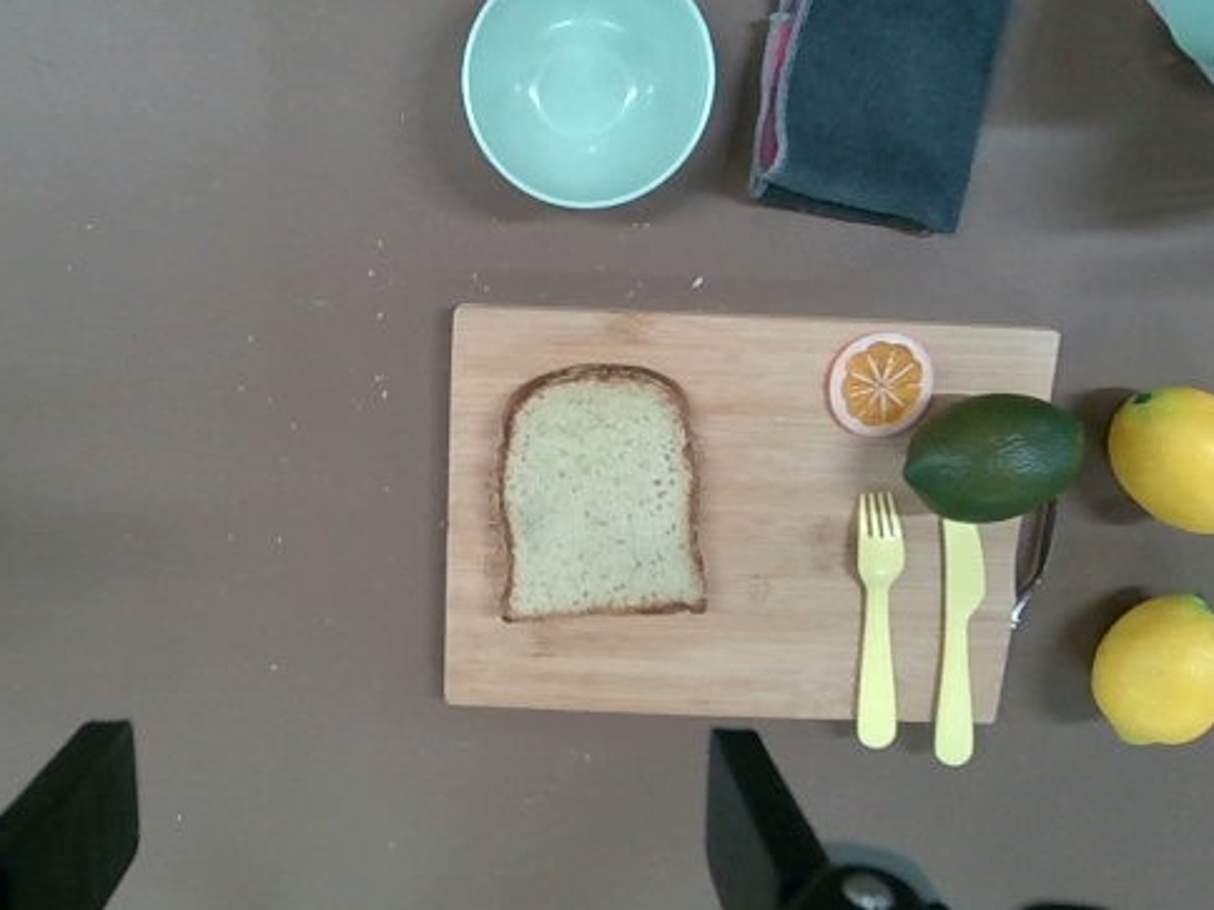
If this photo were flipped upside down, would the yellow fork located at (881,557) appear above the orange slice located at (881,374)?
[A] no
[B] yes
[B]
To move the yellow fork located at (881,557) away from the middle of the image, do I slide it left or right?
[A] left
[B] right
[B]
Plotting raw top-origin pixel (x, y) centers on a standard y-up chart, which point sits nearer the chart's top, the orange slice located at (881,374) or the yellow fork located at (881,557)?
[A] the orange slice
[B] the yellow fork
[B]
